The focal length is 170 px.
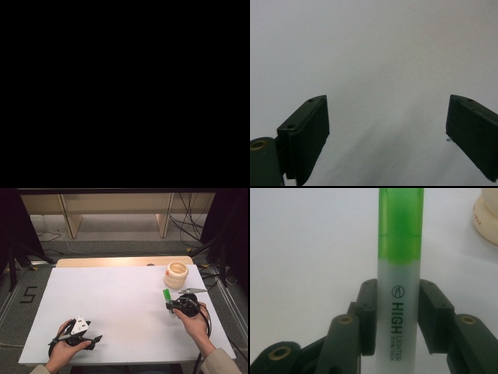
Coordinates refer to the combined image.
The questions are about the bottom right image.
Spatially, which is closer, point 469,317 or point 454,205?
point 469,317

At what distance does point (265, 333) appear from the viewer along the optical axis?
0.627 feet

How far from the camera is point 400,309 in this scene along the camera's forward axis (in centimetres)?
8.7

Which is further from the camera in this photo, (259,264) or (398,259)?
(259,264)

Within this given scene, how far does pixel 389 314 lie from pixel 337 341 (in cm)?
3.6

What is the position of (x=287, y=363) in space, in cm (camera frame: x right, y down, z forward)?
(-2.7, 2.6, 5.4)

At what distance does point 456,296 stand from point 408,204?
13.0 cm

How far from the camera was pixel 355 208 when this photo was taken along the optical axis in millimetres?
271

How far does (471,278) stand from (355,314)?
158 millimetres

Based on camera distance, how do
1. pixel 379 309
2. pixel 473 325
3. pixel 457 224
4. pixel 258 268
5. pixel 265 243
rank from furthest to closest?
pixel 265 243 > pixel 258 268 > pixel 457 224 > pixel 379 309 > pixel 473 325

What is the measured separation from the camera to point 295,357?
0.187ft

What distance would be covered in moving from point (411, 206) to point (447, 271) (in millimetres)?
132

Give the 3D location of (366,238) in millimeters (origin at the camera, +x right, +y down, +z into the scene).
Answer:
(-10, -60, 235)

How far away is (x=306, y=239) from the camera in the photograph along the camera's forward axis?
0.255m

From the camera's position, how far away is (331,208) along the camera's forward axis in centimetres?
28.1

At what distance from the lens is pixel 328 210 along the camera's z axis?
27.9 centimetres

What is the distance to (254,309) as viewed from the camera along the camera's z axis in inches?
8.22
